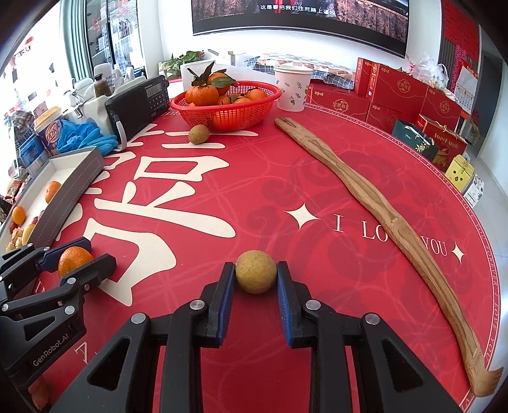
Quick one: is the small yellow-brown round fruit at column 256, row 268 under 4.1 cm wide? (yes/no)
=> Yes
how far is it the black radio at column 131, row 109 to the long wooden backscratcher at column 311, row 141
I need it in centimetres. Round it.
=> 30 cm
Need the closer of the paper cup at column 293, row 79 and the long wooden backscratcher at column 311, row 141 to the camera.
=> The closer one is the long wooden backscratcher.
